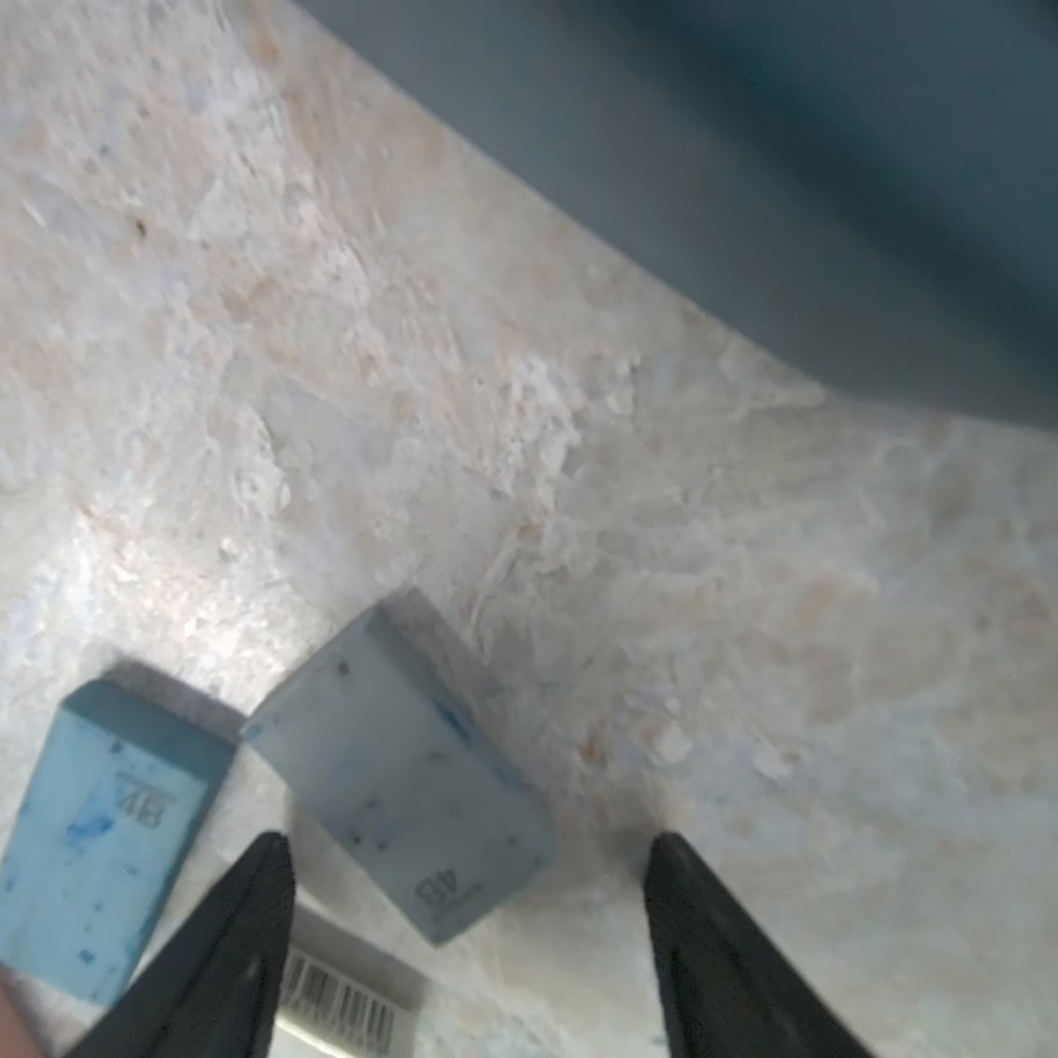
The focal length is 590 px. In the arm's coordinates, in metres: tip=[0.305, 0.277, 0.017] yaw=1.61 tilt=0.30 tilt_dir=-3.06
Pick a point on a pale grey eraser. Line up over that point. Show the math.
Pale grey eraser: at (408, 787)
Going straight down, the gripper lands at: (477, 867)
Offset right in the picture ≈ -0.010 m
Offset up in the picture ≈ 0.017 m
Picture right, in the arm's axes = (cos(yaw), sin(yaw)) = (cos(1.61), sin(1.61)) = (-0.039, 0.999)
Picture up, in the arm's axes = (-sin(yaw), cos(yaw)) = (-0.999, -0.039)
Move = offset right × picture right + offset up × picture up = -0.010 × (-0.039, 0.999) + 0.017 × (-0.999, -0.039) = (-0.017, -0.011) m
New position = tip + move = (0.305, 0.277) + (-0.017, -0.011) = (0.288, 0.266) m
Distance to move = √((-0.017)² + (-0.011)²) = 0.02025 m
Already lined up (within 0.02 m)? 0.02025 ≥ 0.02, so no
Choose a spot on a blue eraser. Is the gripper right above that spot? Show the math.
Blue eraser: at (95, 851)
Going straight down, the gripper lands at: (477, 867)
Offset right in the picture ≈ -0.058 m
Offset up in the picture ≈ 0.006 m
Picture right, in the arm's axes = (cos(yaw), sin(yaw)) = (cos(1.61), sin(1.61)) = (-0.039, 0.999)
Picture up, in the arm's axes = (-sin(yaw), cos(yaw)) = (-0.999, -0.039)
Move = offset right × picture right + offset up × picture up = -0.058 × (-0.039, 0.999) + 0.006 × (-0.999, -0.039) = (-0.004, -0.058) m
New position = tip + move = (0.305, 0.277) + (-0.004, -0.058) = (0.301, 0.219) m
Distance to move = √((-0.004)² + (-0.058)²) = 0.058 m
Lined up (within 0.02 m)? 0.058 ≥ 0.02, so no
